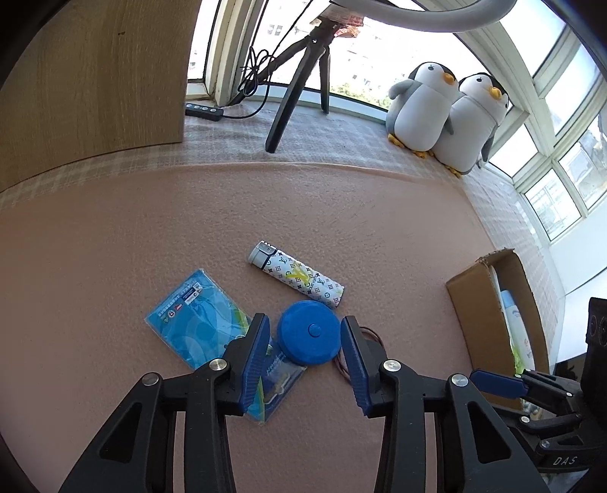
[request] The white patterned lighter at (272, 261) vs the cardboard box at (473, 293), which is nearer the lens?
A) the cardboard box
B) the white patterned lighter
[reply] B)
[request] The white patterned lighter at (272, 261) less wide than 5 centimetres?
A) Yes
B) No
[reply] A)
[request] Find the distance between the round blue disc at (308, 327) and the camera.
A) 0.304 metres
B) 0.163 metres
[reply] B)
